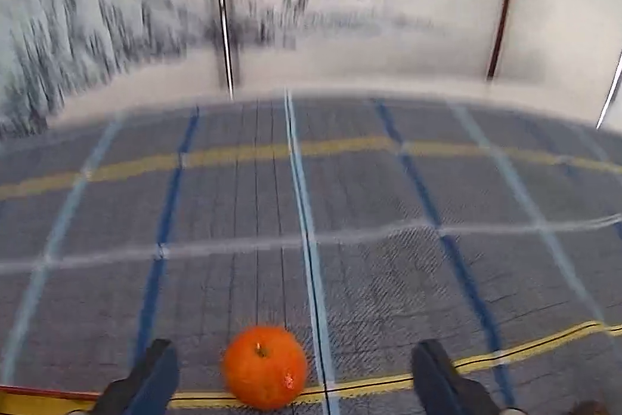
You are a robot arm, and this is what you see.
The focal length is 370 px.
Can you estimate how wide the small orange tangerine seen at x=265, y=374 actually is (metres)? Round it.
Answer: 0.05
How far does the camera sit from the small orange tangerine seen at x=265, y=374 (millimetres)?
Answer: 169
